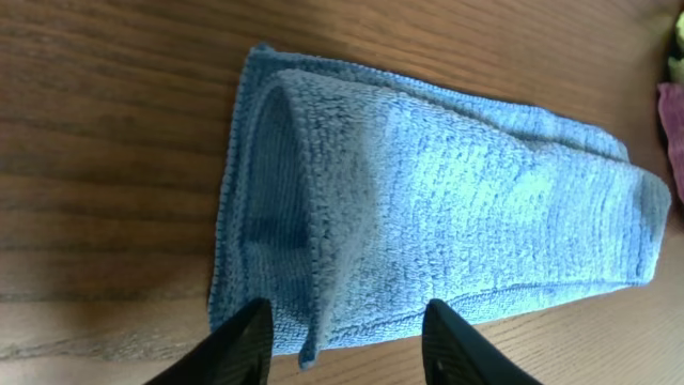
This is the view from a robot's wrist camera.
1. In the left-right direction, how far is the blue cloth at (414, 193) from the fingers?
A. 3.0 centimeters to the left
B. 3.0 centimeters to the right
B
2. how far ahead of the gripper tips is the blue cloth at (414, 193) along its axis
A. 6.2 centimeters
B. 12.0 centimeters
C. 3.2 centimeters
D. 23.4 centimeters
A
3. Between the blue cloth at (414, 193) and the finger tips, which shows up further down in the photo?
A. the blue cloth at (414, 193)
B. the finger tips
B
